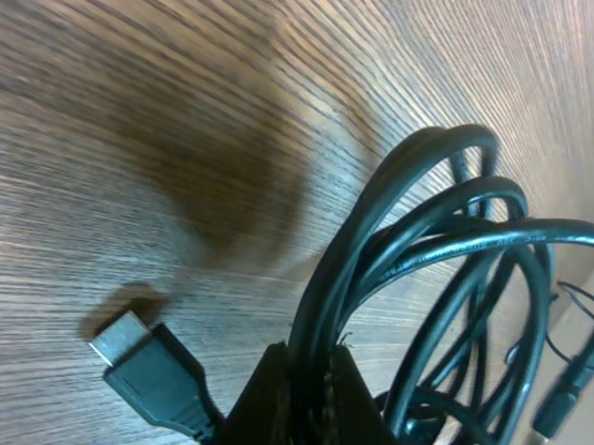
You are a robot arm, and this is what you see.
range to the point at 309,202: 146 millimeters
range to the point at 123,108: 91 millimeters
range to the point at 136,167: 100 millimeters
range to the point at 108,115: 90 millimeters
range to the point at 43,200: 90 millimeters
range to the point at 180,422: 122 millimeters
the point at 41,62 depth estimate: 78 millimeters
